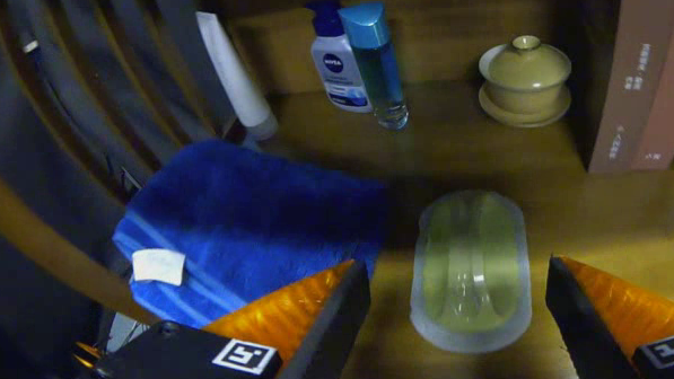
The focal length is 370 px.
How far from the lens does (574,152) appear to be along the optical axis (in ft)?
0.858

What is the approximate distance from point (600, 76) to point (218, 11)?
41.1 cm

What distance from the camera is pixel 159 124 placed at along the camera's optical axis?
32.3 cm

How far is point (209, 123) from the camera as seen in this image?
38.8 cm

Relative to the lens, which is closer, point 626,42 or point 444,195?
point 626,42

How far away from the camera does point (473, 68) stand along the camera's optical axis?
0.355 meters

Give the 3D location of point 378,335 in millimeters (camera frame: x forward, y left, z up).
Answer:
(234, -20, -114)

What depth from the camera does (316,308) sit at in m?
0.121

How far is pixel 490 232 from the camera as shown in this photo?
0.207m

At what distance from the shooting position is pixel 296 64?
42.4cm

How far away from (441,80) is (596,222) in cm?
24.7

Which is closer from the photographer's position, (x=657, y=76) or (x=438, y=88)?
(x=657, y=76)

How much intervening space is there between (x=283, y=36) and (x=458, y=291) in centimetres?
35.6

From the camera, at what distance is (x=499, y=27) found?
30.6 centimetres

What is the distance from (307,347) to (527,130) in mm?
290

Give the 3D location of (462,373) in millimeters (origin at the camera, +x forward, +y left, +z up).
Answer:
(196, -64, -137)

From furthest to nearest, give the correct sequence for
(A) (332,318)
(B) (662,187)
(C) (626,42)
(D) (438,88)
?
1. (D) (438,88)
2. (B) (662,187)
3. (C) (626,42)
4. (A) (332,318)
